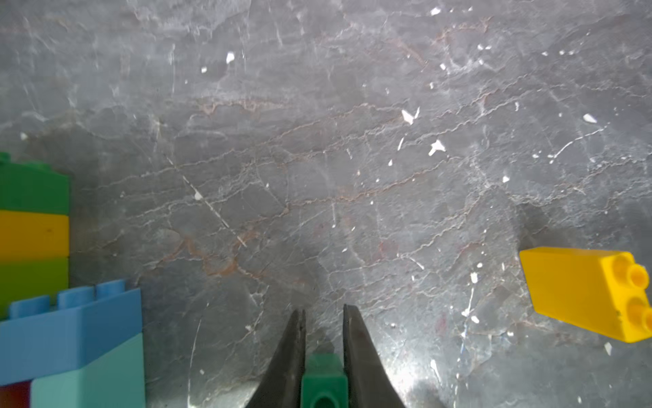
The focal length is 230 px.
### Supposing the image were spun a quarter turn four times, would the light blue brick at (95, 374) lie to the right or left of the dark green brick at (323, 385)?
left

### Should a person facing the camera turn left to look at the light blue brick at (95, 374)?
no

